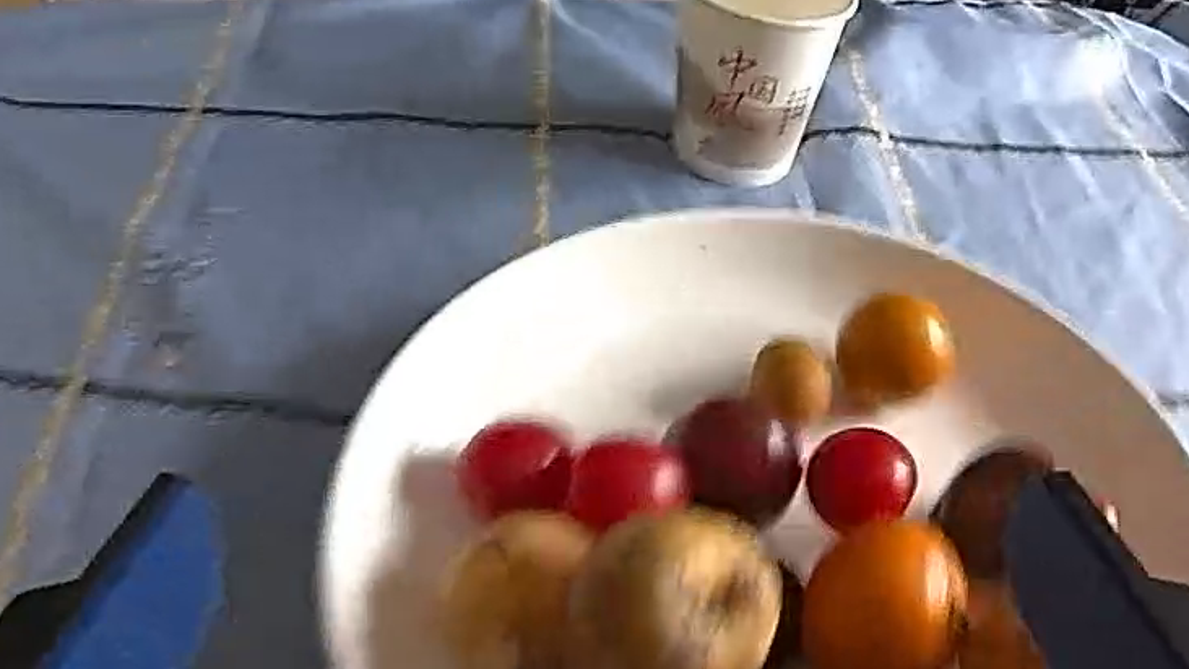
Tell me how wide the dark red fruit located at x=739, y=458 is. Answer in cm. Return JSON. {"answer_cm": 3.0}
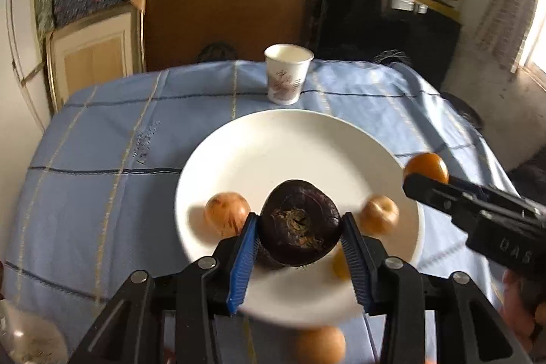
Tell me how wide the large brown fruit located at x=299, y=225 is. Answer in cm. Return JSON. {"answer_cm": 4.1}
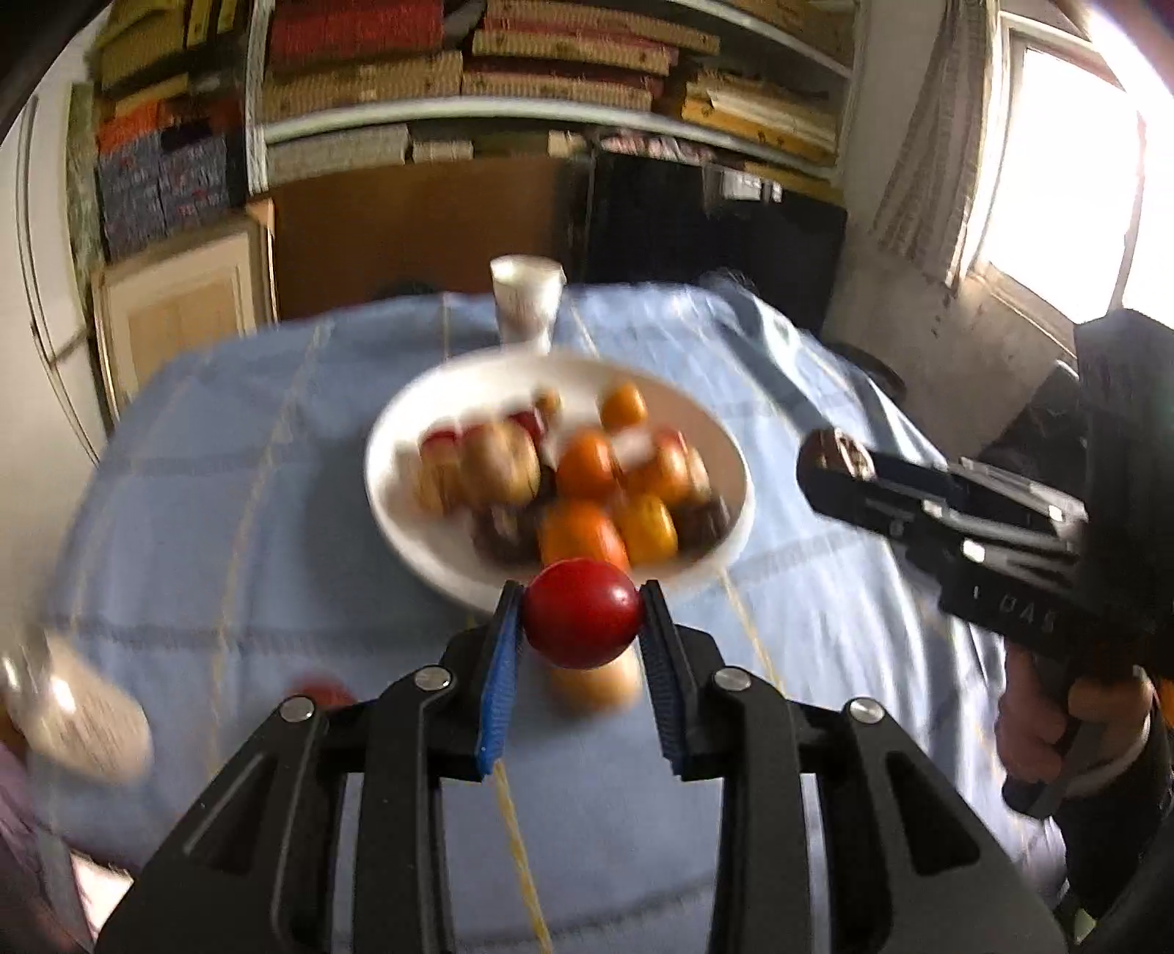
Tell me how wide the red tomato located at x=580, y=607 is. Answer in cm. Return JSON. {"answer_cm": 2.8}
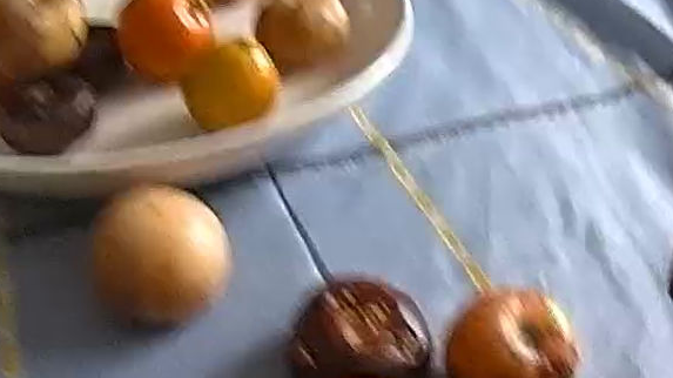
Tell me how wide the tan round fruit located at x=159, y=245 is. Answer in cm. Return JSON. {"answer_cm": 4.3}
